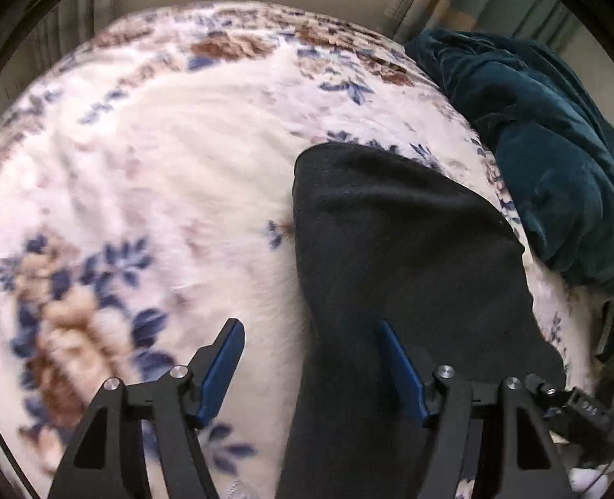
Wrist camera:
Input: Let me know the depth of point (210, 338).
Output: Its depth is about 4.9in.
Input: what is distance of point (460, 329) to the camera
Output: Depth: 6.1in.
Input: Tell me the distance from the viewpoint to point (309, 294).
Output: It's roughly 5.1in from the lens.
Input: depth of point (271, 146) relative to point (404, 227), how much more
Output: Depth difference is 1.5in.
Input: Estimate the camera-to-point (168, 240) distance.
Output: Roughly 5.5in from the viewpoint.
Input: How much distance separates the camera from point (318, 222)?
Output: It's about 5.5in away.
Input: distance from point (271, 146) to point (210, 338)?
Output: They're about 6.3in apart.
